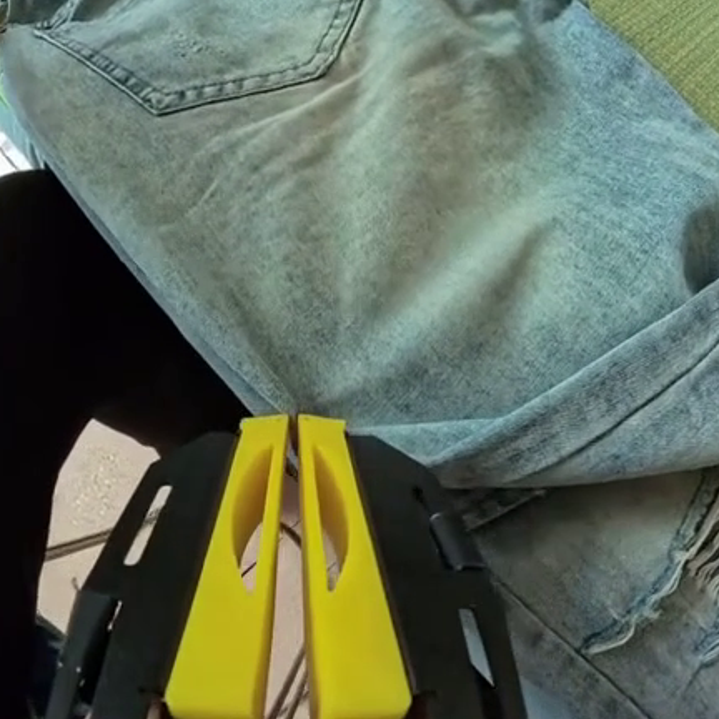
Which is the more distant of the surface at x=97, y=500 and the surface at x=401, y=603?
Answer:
surface at x=97, y=500
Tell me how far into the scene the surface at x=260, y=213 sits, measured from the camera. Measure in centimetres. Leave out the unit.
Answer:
21.6
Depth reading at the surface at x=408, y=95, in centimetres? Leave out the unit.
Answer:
21.8
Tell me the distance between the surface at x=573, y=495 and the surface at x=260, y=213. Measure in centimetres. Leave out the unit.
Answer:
18.7
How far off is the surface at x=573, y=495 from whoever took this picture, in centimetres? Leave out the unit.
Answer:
18.4
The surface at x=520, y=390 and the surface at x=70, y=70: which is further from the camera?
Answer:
surface at x=70, y=70
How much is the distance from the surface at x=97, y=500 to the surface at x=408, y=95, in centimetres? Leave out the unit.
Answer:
87.1
